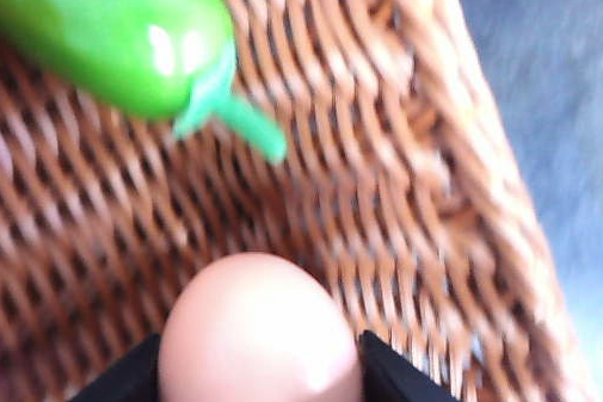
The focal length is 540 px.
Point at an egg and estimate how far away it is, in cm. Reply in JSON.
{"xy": [260, 381], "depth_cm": 9.2}
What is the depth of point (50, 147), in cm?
12.1
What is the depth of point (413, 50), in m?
0.099
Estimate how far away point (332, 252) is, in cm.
13.1
